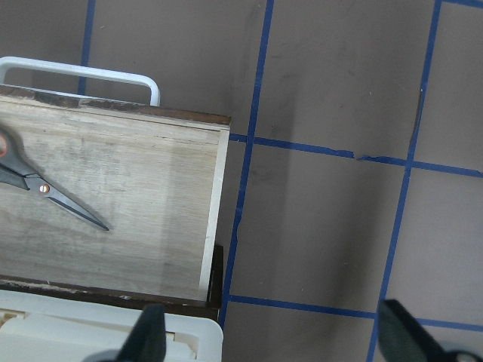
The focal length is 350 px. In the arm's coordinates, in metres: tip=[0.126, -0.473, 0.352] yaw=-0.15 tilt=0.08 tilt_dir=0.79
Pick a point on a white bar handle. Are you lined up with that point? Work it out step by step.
White bar handle: pixel (7, 62)
Where the gripper would land: (242, 212)
Offset right in the picture ≈ -0.235 m
Offset up in the picture ≈ 0.174 m
Picture right, in the arm's axes = (cos(yaw), sin(yaw)) = (cos(-0.15), sin(-0.15)) = (0.989, -0.149)
Picture up, in the arm's axes = (-sin(yaw), cos(yaw)) = (0.149, 0.989)
Move = offset right * picture right + offset up * picture up = -0.235 * (0.989, -0.149) + 0.174 * (0.149, 0.989) = (-0.206, 0.207) m
Target = tip + move = (0.126, -0.473) + (-0.206, 0.207) = (-0.080, -0.266) m
Length of the move = sqrt((-0.206)^2 + 0.207^2) = 0.292 m
Lined up (within 0.02 m)? 0.292 >= 0.02, so no
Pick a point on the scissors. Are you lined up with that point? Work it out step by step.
Scissors: pixel (17, 173)
Where the gripper would land: (242, 212)
Offset right in the picture ≈ -0.245 m
Offset up in the picture ≈ 0.064 m
Picture right, in the arm's axes = (cos(yaw), sin(yaw)) = (cos(-0.15), sin(-0.15)) = (0.989, -0.149)
Picture up, in the arm's axes = (-sin(yaw), cos(yaw)) = (0.149, 0.989)
Move = offset right * picture right + offset up * picture up = -0.245 * (0.989, -0.149) + 0.064 * (0.149, 0.989) = (-0.233, 0.100) m
Target = tip + move = (0.126, -0.473) + (-0.233, 0.100) = (-0.107, -0.373) m
Length of the move = sqrt((-0.233)^2 + 0.100^2) = 0.254 m
Lined up (within 0.02 m)? 0.254 >= 0.02, so no
